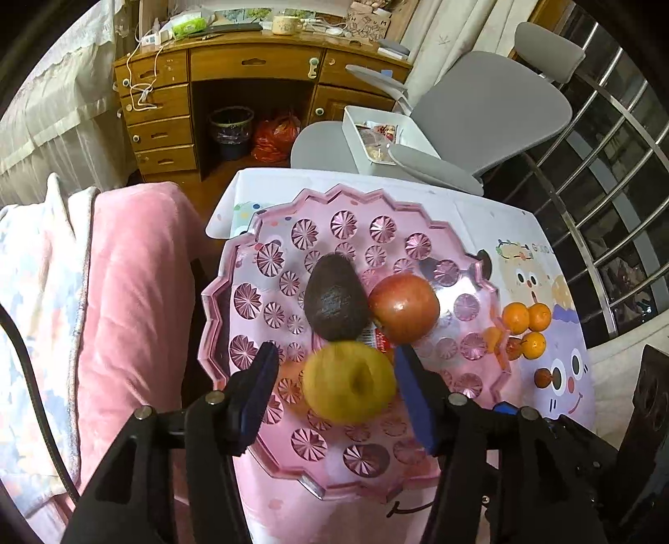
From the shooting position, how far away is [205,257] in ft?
2.063

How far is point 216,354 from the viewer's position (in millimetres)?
157

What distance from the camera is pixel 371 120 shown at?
29.26 inches

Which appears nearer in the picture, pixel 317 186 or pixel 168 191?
pixel 317 186

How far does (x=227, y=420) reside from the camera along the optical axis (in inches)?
2.61

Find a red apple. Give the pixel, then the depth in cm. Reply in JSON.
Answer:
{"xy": [403, 307], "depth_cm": 21.1}

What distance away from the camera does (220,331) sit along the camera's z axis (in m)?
0.169

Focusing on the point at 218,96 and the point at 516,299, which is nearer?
the point at 516,299

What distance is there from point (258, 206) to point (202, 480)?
30.4 centimetres

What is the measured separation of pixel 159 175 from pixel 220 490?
4.619ft

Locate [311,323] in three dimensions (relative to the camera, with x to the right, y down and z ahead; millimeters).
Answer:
(-19, 34, 222)

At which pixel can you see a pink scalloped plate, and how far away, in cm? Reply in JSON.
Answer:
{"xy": [234, 317], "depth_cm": 18.5}

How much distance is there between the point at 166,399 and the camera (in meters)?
0.355

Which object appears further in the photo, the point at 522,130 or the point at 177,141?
the point at 177,141

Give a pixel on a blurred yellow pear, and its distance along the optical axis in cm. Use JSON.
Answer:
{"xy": [349, 386], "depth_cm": 16.9}

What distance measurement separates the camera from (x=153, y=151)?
85.7cm

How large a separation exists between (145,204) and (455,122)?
0.811 metres

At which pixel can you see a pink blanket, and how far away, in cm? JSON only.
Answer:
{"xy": [138, 293], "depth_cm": 34.7}

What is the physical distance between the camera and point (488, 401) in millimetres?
187

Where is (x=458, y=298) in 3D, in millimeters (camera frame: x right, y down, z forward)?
(135, 16, 256)

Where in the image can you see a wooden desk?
[234,79]

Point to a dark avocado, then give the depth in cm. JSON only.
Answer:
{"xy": [335, 303], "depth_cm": 21.0}

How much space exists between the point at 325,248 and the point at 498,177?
82.9 centimetres
